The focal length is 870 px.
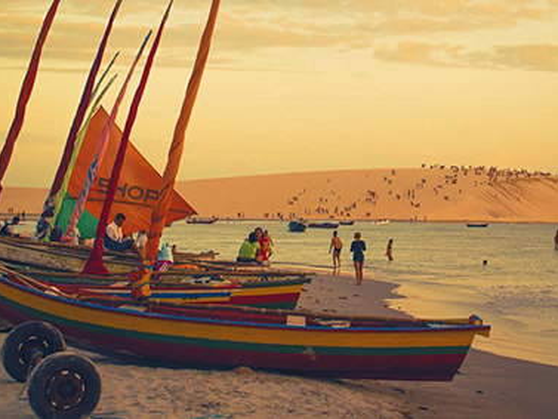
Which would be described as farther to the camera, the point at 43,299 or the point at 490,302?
the point at 490,302

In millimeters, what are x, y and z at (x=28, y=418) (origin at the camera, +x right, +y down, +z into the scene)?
(-2557, 2151, 9305)

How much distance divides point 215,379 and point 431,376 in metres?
2.91

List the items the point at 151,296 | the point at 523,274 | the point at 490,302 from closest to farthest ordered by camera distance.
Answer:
the point at 151,296
the point at 490,302
the point at 523,274

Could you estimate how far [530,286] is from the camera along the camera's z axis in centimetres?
3696

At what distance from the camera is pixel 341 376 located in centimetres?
1188

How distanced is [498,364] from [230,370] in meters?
5.50

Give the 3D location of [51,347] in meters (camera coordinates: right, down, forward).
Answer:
(-2.78, 1.70, 11.09)

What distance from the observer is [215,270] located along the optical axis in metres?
20.6

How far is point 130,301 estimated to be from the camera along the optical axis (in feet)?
41.0

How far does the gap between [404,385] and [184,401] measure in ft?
12.9

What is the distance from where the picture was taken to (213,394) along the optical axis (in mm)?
10792

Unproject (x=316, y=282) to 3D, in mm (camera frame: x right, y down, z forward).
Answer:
(1434, 2792, 33545)

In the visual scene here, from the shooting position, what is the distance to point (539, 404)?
475 inches

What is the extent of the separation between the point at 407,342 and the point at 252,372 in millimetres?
2174

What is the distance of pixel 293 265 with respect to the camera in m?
47.3

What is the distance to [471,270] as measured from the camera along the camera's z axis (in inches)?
1902

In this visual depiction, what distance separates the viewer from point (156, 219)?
12920 millimetres

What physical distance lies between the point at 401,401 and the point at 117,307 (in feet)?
13.5

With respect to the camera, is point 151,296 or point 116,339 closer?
point 116,339

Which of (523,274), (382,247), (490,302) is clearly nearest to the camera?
(490,302)

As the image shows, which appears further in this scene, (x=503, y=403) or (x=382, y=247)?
(x=382, y=247)

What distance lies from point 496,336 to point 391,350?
345 inches
